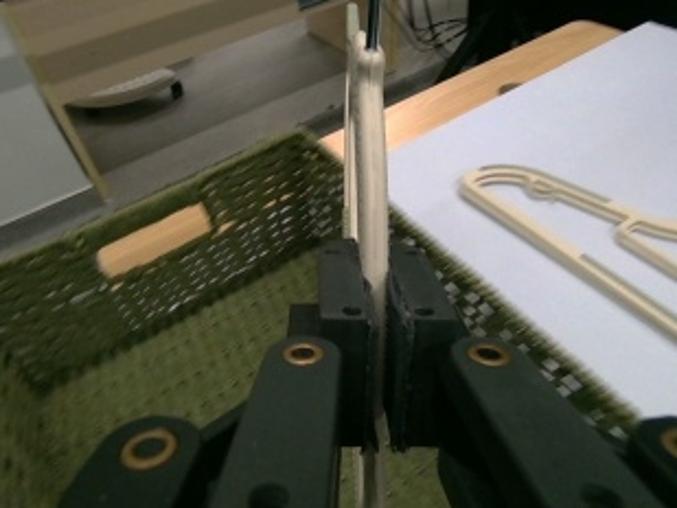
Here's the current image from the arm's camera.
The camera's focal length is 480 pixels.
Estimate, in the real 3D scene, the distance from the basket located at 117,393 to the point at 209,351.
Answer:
around 7.1cm
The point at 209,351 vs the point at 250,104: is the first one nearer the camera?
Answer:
yes
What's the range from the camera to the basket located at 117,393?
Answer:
around 34.0cm
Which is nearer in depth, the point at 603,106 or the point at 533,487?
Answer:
the point at 533,487
